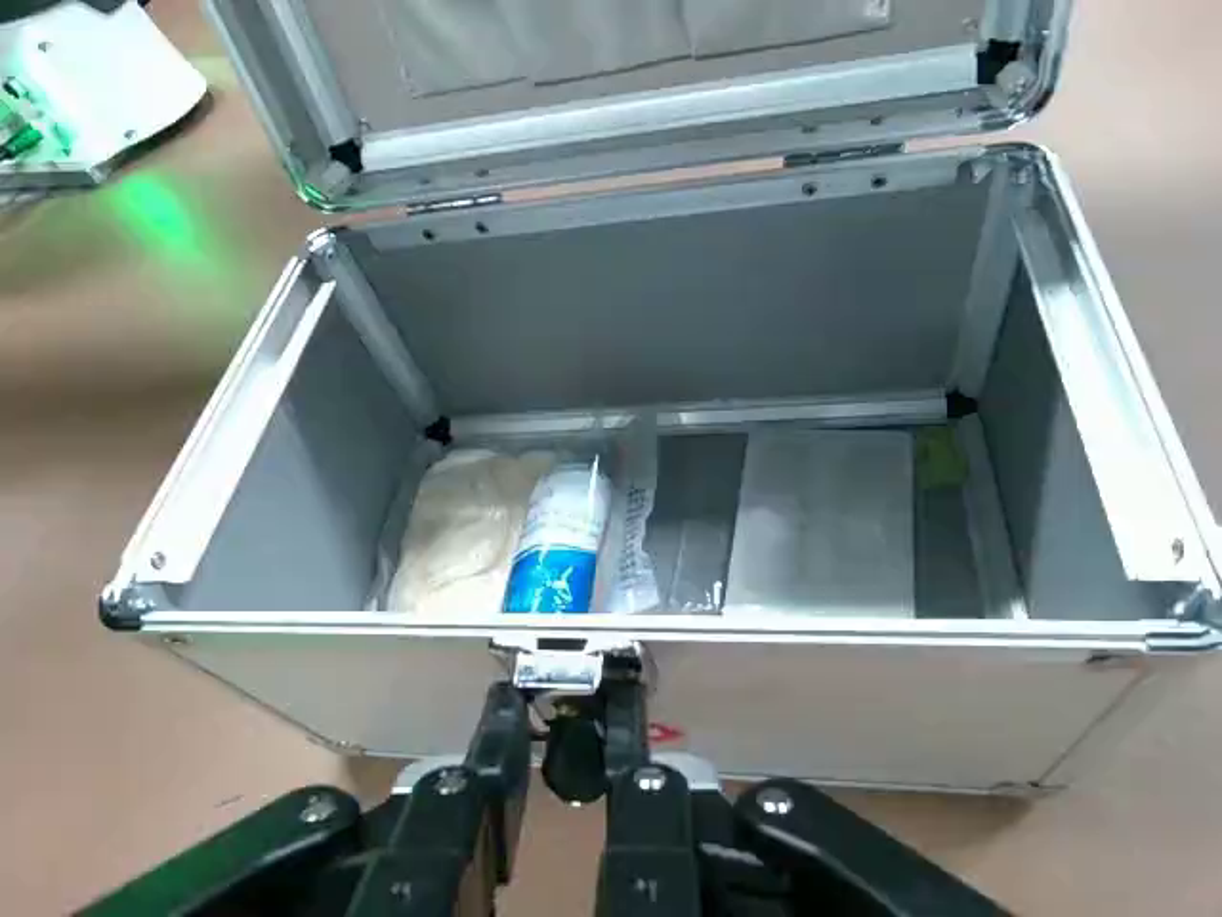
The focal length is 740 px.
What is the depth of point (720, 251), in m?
0.258
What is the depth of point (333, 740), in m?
0.250
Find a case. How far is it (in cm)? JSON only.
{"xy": [860, 281], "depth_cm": 26.1}
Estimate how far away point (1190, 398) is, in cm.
28.8
